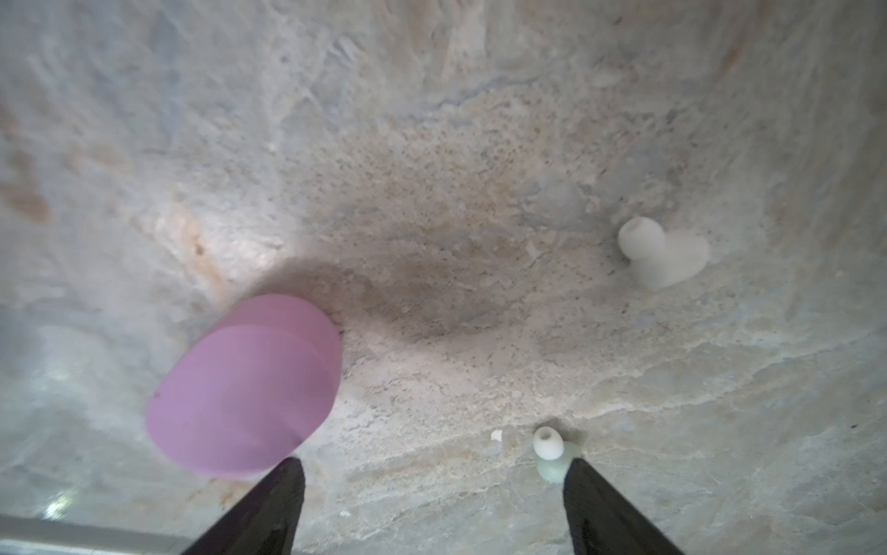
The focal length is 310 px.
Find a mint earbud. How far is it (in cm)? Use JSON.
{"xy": [552, 461], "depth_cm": 13.4}
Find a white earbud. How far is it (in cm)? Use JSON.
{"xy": [664, 255], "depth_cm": 9.6}
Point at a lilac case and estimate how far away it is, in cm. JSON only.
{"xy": [245, 384], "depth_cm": 8.0}
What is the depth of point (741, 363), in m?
0.136
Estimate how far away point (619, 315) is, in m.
0.119
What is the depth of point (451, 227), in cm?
9.8
